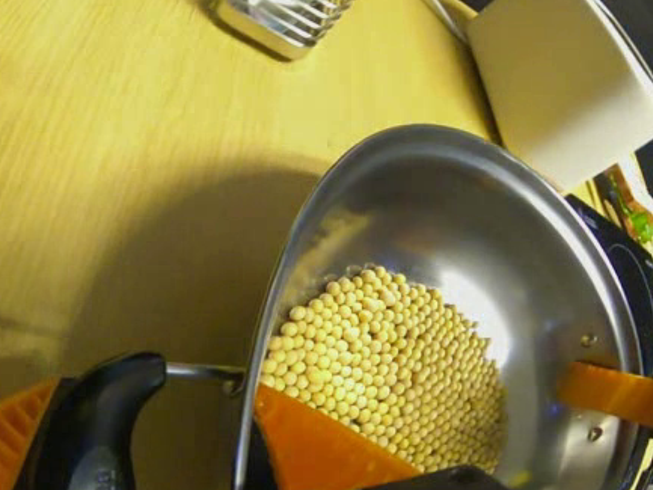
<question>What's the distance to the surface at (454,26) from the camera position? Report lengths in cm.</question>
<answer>51.2</answer>
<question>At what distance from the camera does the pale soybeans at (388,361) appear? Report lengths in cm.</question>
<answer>22.5</answer>
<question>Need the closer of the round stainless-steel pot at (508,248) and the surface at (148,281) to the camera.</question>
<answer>surface at (148,281)</answer>
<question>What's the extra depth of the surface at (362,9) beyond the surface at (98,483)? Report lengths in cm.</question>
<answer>31.9</answer>
